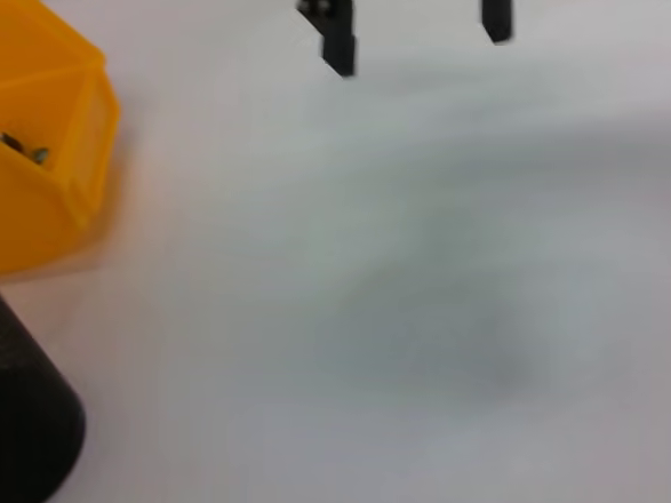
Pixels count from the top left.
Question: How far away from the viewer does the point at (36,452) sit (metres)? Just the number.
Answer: 0.280

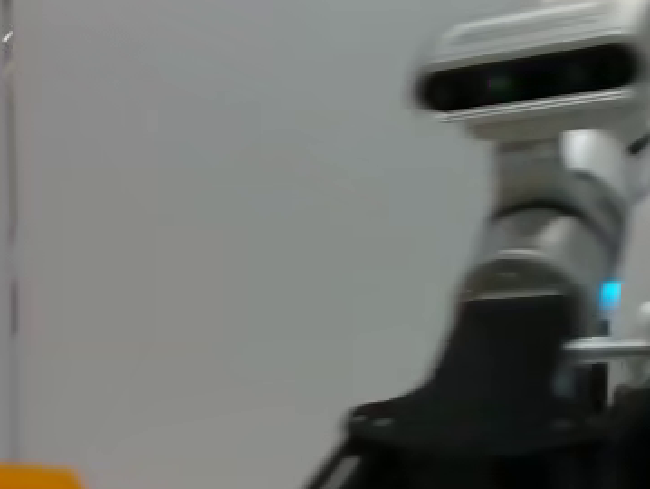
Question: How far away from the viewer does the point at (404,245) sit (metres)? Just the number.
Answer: 0.795

